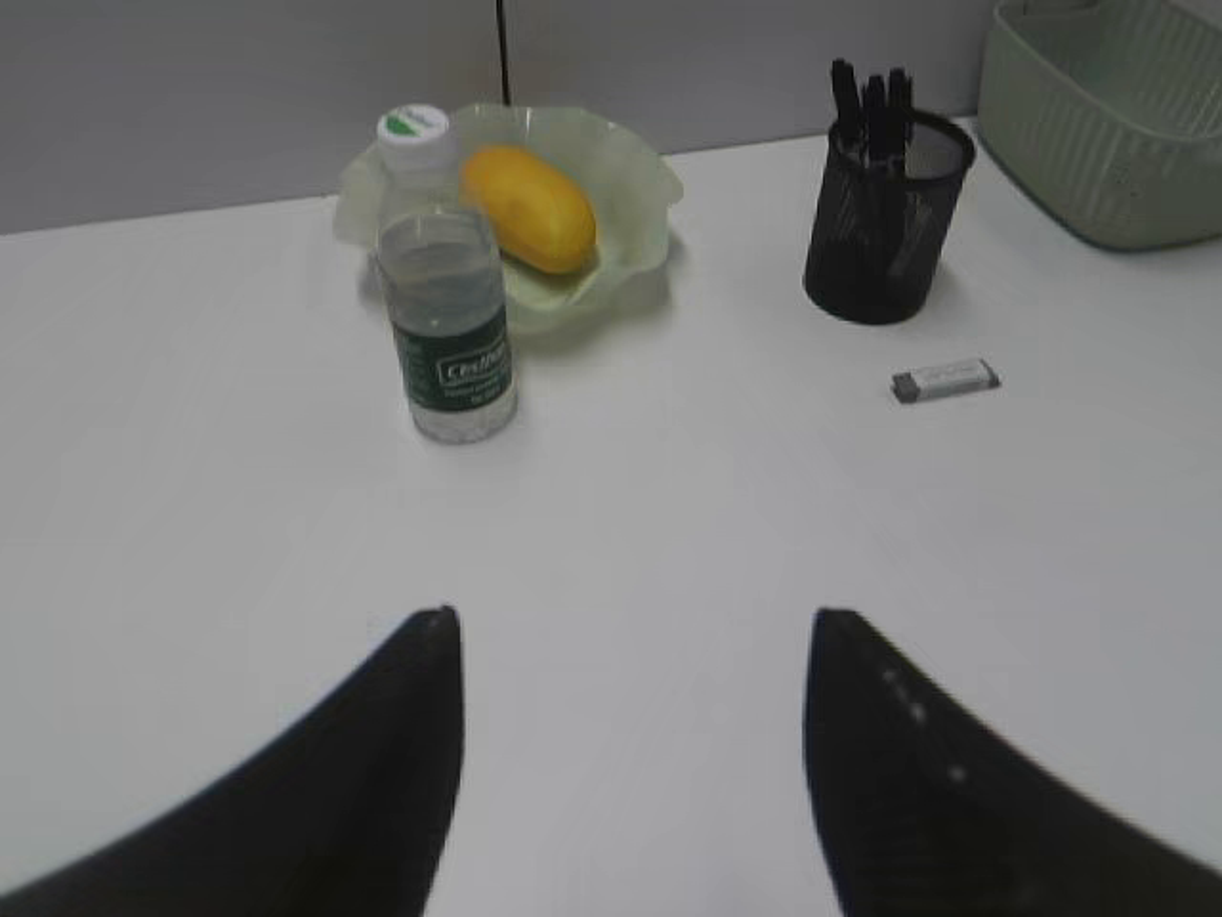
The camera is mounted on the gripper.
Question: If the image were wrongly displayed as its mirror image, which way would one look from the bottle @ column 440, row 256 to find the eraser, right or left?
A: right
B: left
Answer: B: left

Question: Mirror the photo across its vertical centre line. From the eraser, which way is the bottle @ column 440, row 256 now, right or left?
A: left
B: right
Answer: B: right

